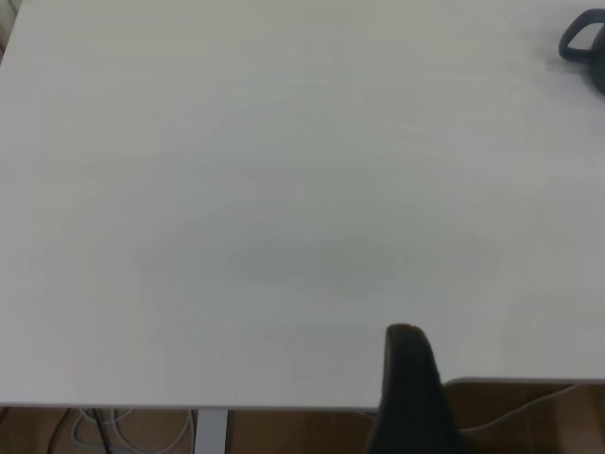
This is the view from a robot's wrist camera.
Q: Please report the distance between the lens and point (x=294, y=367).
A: 18.1 in
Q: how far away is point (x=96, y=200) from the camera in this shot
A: 20.8 in
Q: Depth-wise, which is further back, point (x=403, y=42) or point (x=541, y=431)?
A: point (x=541, y=431)
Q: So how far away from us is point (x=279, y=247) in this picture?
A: 19.9 in
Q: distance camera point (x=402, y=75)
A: 23.1 in
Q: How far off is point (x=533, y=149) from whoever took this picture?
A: 21.5 in
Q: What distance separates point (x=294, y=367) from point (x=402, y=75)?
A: 12.4 in
